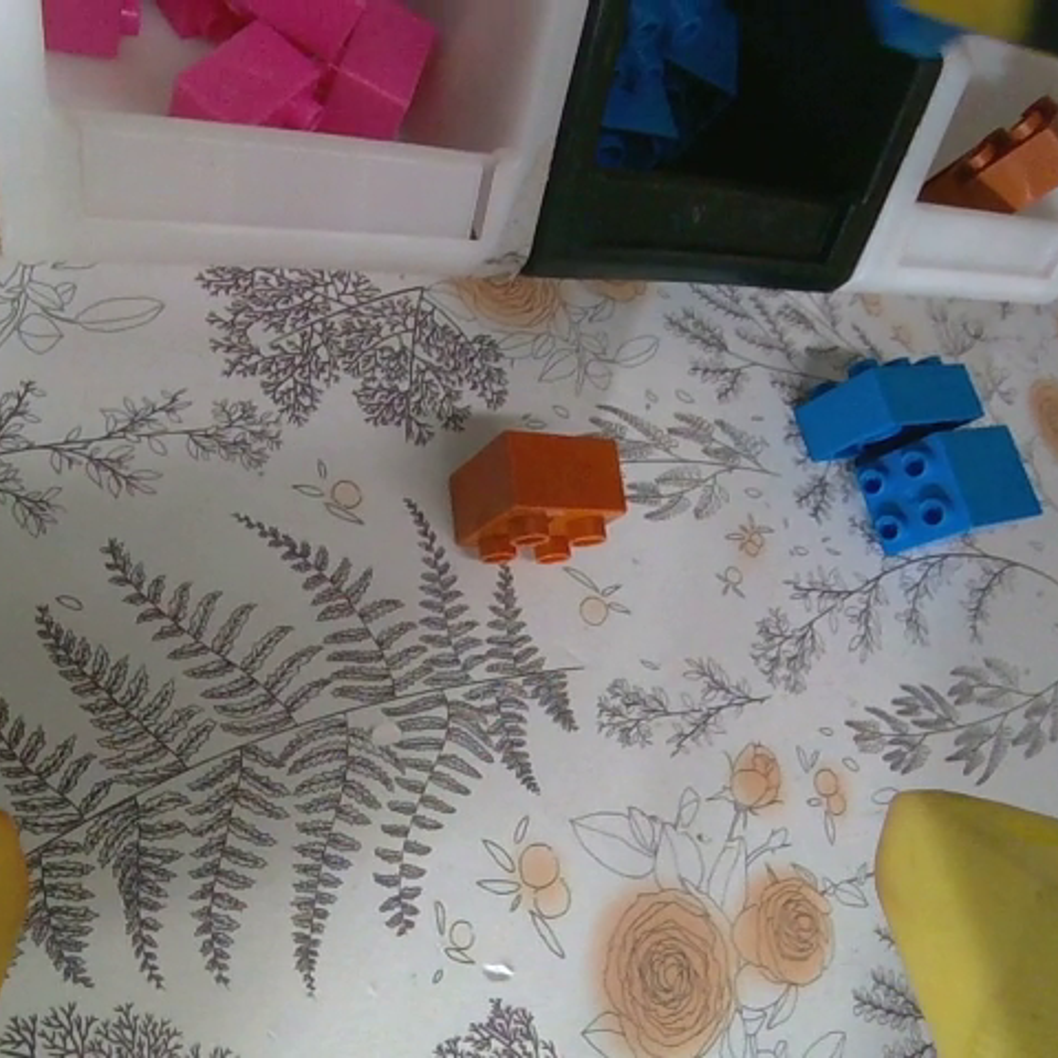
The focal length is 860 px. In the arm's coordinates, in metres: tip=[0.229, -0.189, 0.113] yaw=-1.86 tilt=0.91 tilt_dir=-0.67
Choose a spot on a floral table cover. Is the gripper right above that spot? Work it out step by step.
Floral table cover: pixel (89, 556)
Going straight down, the gripper lands at: (247, 856)
Gap right in the image ≈ -0.038 m
Gap up in the image ≈ 0.060 m
Image right, in the arm's axes = (cos(yaw), sin(yaw)) = (cos(-1.86), sin(-1.86)) = (-0.285, -0.958)
Image up, in the arm's axes = (-sin(yaw), cos(yaw)) = (0.958, -0.285)
Move = gap right × image right + gap up × image up = -0.038 × (-0.285, -0.958) + 0.060 × (0.958, -0.285) = (0.068, 0.019) m
Goal = tip + move = (0.229, -0.189) + (0.068, 0.019) = (0.297, -0.170) m
Length of the move = √(0.068² + 0.019²) = 0.071 m
Lined up (within 0.02 m)? 0.071 ≥ 0.02, so no
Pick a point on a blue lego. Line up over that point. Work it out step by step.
Blue lego: pixel (942, 486)
Going straight down, the gripper lands at: (247, 856)
Gap right in the image ≈ 0.201 m
Gap up in the image ≈ 0.104 m
Image right, in the arm's axes = (cos(yaw), sin(yaw)) = (cos(-1.86), sin(-1.86)) = (-0.285, -0.958)
Image up, in the arm's axes = (-sin(yaw), cos(yaw)) = (0.958, -0.285)
Move = gap right × image right + gap up × image up = 0.201 × (-0.285, -0.958) + 0.104 × (0.958, -0.285) = (0.042, -0.222) m
Goal = tip + move = (0.229, -0.189) + (0.042, -0.222) = (0.271, -0.411) m
Length of the move = √(0.042² + (-0.222)²) = 0.226 m
Lined up to begin with (within 0.02 m)? 0.226 ≥ 0.02, so no
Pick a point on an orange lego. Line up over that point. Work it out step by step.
Orange lego: pixel (545, 494)
Going straight down, the gripper lands at: (247, 856)
Gap right in the image ≈ 0.056 m
Gap up in the image ≈ 0.076 m
Image right, in the arm's axes = (cos(yaw), sin(yaw)) = (cos(-1.86), sin(-1.86)) = (-0.285, -0.958)
Image up, in the arm's axes = (-sin(yaw), cos(yaw)) = (0.958, -0.285)
Move = gap right × image right + gap up × image up = 0.056 × (-0.285, -0.958) + 0.076 × (0.958, -0.285) = (0.057, -0.075) m
Goal = tip + move = (0.229, -0.189) + (0.057, -0.075) = (0.286, -0.264) m
Length of the move = √(0.057² + (-0.075)²) = 0.094 m
Lined up to begin with (within 0.02 m)? 0.094 ≥ 0.02, so no
